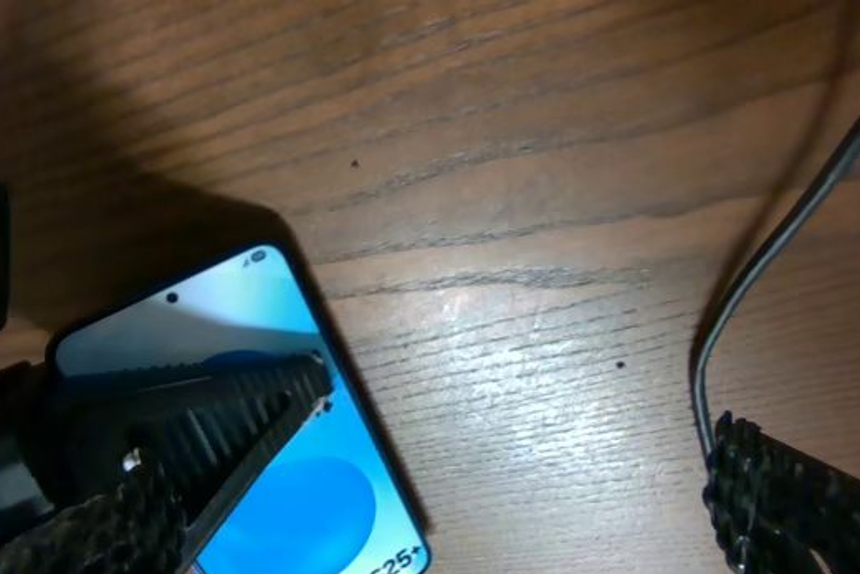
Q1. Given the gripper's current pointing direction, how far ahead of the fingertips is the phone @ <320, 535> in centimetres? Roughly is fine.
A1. 7 centimetres

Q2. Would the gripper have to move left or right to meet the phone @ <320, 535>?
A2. Left

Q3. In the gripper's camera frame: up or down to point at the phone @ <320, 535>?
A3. Down

